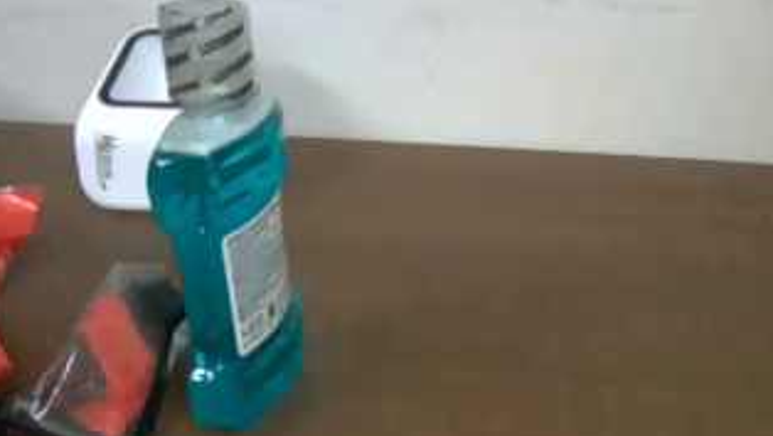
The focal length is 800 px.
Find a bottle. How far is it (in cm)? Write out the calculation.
Position in the image: (217, 166)
Edge pixels: (156, 218), (279, 207)
Apparent size = sqrt((279 - 156)^2 + (218 - 207)^2) = 123 px
Actual size: about 4.7 cm
Distance from the camera = focal length * actual size / apparent size = 800 * 4.7 / 123 = 30.6 cm
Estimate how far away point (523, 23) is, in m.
0.58
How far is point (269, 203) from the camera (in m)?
0.32
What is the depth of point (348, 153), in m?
0.61
